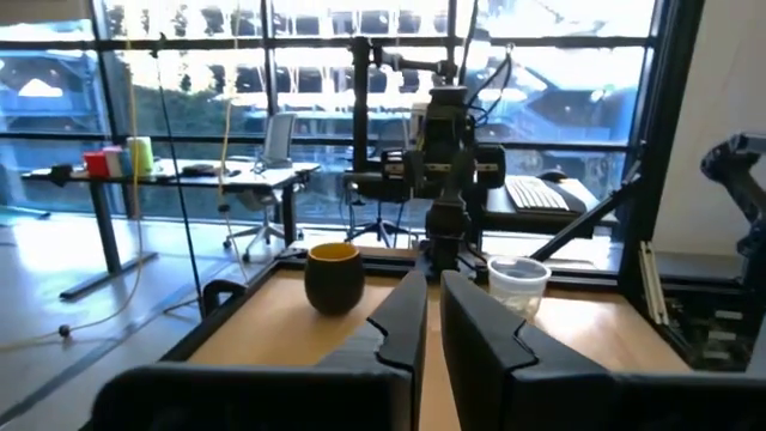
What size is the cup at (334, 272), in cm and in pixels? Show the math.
Physical size ≈ 12.4 cm
Endpoints: (334, 243), (334, 315)
Size in the image = 315 − 243 = 72 px
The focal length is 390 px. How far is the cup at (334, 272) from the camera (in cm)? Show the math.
Distance from the camera = focal length × physical size ÷ size in the image = 390 × 12.4 ÷ 72 = 67.2 cm
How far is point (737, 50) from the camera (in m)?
2.454
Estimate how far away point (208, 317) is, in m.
0.636
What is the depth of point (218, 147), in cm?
348.2
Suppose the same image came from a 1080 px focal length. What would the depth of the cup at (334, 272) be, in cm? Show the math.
Distance from the camera = focal length × physical size ÷ size in the image = 1080 × 12.4 ÷ 72 = 186.0 cm
